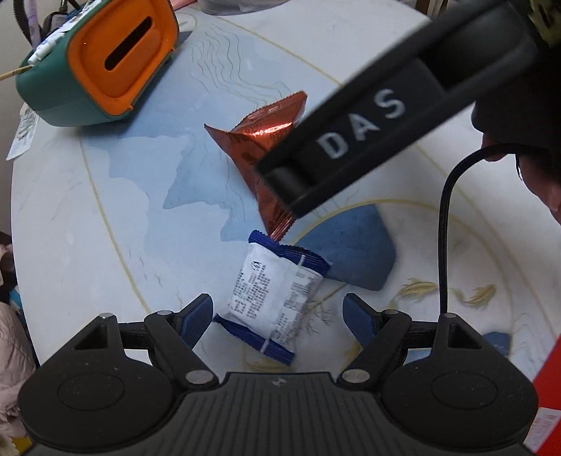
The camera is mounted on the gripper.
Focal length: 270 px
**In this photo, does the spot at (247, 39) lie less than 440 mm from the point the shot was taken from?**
Yes.

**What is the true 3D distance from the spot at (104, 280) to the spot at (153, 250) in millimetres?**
Looks like 64 mm.

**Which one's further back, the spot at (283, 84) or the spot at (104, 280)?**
the spot at (283, 84)

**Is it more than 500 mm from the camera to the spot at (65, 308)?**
No.

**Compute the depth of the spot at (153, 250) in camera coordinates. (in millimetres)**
Roughly 218 mm.

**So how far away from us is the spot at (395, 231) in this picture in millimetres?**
About 208 mm from the camera.

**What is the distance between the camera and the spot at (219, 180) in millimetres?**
Its depth is about 235 mm.

